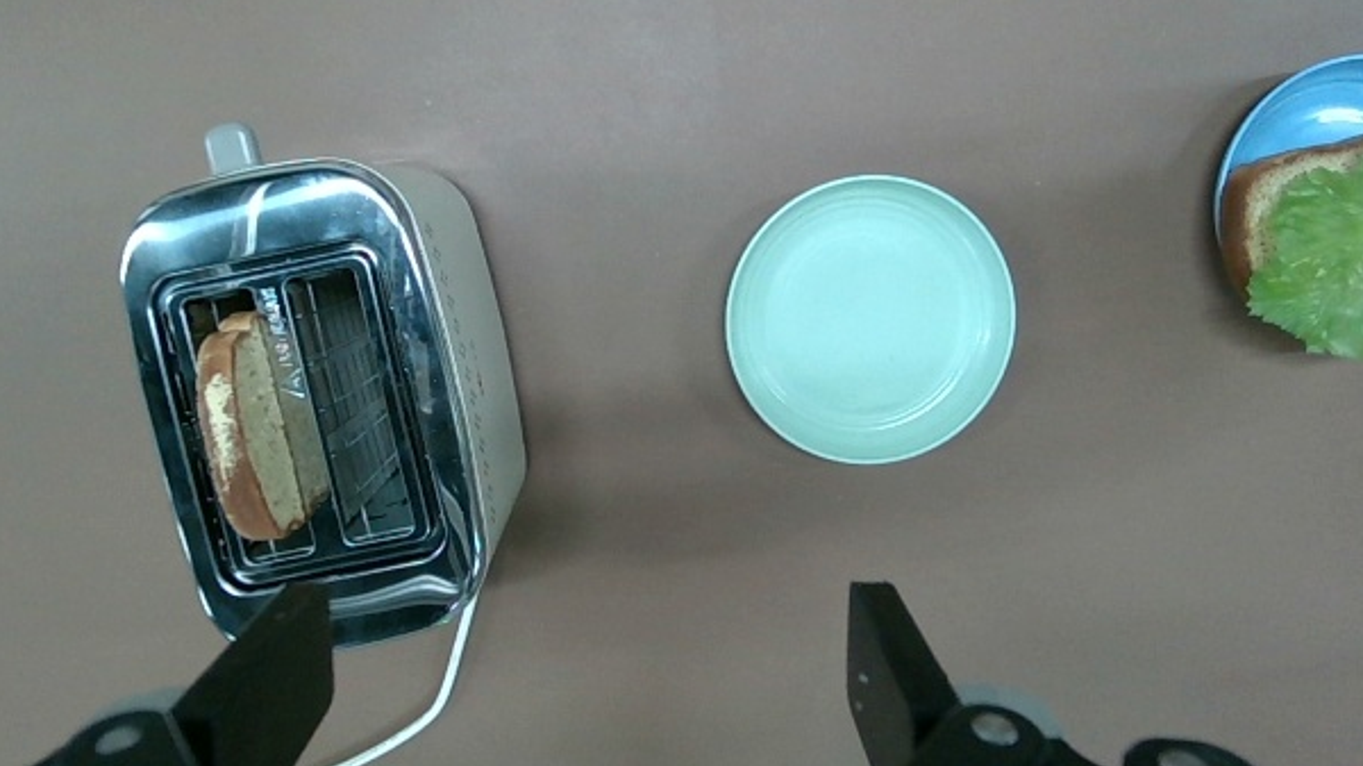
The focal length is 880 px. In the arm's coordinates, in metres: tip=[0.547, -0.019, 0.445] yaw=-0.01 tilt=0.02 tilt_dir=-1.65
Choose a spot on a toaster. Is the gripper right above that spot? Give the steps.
Toaster: pixel (360, 264)
Where the gripper would land: (635, 286)
Error right in the image ≈ -0.131 m
Error up in the image ≈ 0.038 m
Image right, in the arm's axes = (cos(yaw), sin(yaw)) = (cos(-0.01), sin(-0.01)) = (1.000, -0.010)
Image up, in the arm's axes = (-sin(yaw), cos(yaw)) = (0.010, 1.000)
Move = error right × image right + error up × image up = -0.131 × (1.000, -0.010) + 0.038 × (0.010, 1.000) = (-0.131, 0.039) m
Target = tip + move = (0.547, -0.019) + (-0.131, 0.039) = (0.416, 0.020) m
Distance to move = √((-0.131)² + 0.039²) = 0.137 m
Lined up (within 0.02 m)? 0.137 ≥ 0.02, so no
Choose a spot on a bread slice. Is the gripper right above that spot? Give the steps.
Bread slice: pixel (264, 446)
Where the gripper would land: (635, 286)
Error right in the image ≈ -0.169 m
Error up in the image ≈ -0.042 m
Image right, in the arm's axes = (cos(yaw), sin(yaw)) = (cos(-0.01), sin(-0.01)) = (1.000, -0.010)
Image up, in the arm's axes = (-sin(yaw), cos(yaw)) = (0.010, 1.000)
Move = error right × image right + error up × image up = -0.169 × (1.000, -0.010) + (-0.042) × (0.010, 1.000) = (-0.169, -0.040) m
Target = tip + move = (0.547, -0.019) + (-0.169, -0.040) = (0.378, -0.059) m
Distance to move = √((-0.169)² + (-0.040)²) = 0.174 m
Lined up (within 0.02 m)? 0.174 ≥ 0.02, so no
